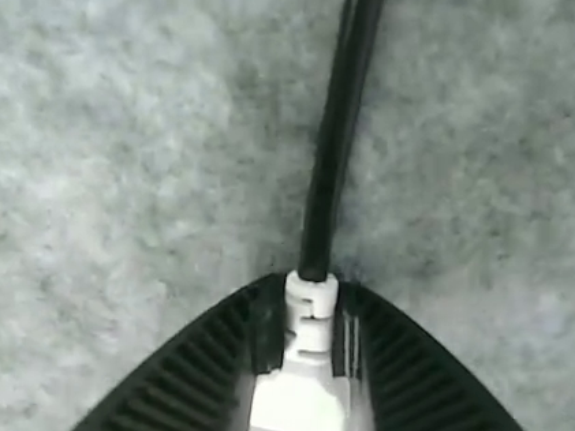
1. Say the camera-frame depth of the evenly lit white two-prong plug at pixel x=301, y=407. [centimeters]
12.7cm
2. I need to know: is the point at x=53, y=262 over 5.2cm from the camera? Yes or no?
yes
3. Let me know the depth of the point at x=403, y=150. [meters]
0.105m
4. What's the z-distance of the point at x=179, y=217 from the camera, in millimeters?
116mm
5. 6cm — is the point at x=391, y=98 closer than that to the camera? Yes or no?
no
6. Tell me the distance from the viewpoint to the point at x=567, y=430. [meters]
0.138m
